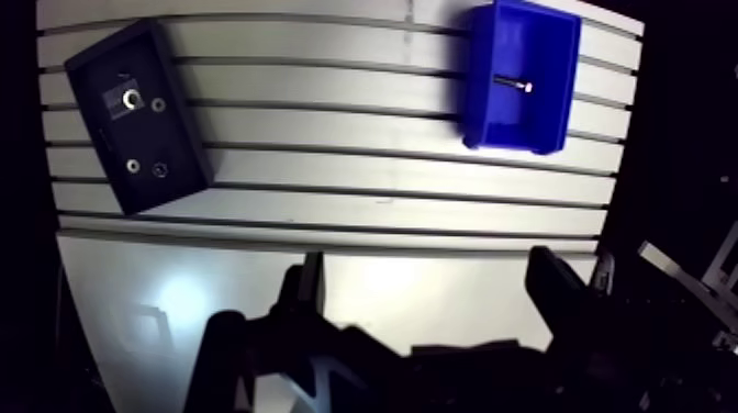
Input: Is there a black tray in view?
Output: yes
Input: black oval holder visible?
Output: no
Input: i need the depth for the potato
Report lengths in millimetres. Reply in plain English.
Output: I can't answer that: there isn't a potato in the photo.
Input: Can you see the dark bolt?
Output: yes
